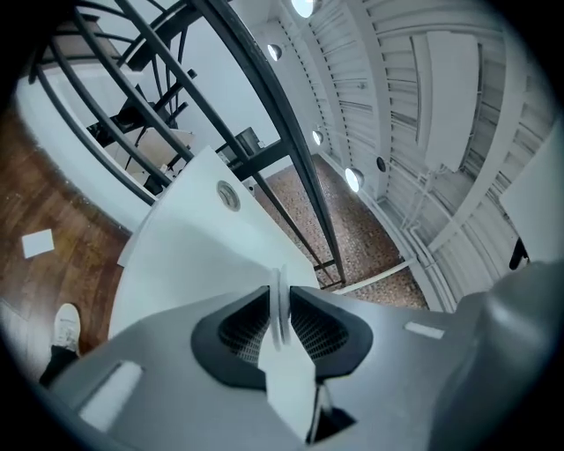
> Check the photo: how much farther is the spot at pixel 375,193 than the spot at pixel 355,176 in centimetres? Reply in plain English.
By about 91 cm.
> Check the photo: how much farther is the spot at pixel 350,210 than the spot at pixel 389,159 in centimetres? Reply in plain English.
By about 128 cm.
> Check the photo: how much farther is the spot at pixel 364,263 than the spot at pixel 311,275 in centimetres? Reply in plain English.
By about 206 cm.
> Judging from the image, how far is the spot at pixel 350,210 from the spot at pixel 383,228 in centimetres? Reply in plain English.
The distance is about 105 cm.
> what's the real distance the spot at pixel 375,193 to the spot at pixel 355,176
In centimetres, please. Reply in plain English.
Somewhere around 149 cm.
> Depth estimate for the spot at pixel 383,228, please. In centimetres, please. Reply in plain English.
The depth is 287 cm.
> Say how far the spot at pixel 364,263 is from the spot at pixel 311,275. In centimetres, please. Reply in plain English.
approx 277 cm
